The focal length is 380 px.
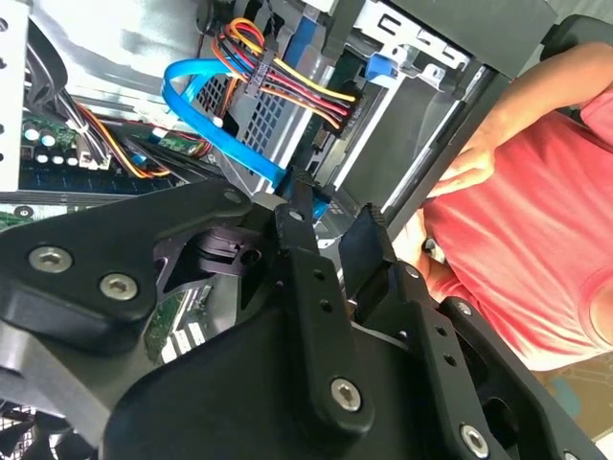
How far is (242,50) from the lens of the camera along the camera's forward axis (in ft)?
0.53

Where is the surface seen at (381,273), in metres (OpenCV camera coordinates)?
(0.026, 0.015, 0.126)

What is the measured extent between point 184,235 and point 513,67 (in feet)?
0.67

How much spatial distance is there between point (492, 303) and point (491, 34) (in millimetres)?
640

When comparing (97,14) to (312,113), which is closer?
(312,113)

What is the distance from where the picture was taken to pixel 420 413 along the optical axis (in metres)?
0.07

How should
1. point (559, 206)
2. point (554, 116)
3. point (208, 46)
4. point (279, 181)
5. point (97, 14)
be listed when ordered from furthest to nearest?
point (554, 116) → point (559, 206) → point (208, 46) → point (97, 14) → point (279, 181)

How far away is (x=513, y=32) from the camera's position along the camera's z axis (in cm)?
18.6

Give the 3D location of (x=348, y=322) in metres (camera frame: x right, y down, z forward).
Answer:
(0.009, 0.019, 0.078)

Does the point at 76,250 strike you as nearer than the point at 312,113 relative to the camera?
Yes

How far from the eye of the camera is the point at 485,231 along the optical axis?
70.1 cm

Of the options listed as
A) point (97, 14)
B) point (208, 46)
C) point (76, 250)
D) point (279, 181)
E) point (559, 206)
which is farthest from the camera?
point (559, 206)

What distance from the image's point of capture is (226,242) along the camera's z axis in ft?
0.36

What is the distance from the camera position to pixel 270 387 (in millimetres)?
66

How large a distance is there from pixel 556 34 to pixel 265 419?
2.560 feet

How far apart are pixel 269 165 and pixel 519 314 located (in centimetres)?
68.6

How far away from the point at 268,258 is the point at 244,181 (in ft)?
0.43

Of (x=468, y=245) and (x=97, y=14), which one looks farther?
(x=468, y=245)

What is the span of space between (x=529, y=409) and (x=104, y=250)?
0.10 metres

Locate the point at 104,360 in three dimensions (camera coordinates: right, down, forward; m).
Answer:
(-0.033, 0.022, 0.063)

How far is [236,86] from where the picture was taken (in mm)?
238

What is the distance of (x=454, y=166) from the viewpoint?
19.09 inches

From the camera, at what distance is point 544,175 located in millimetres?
630
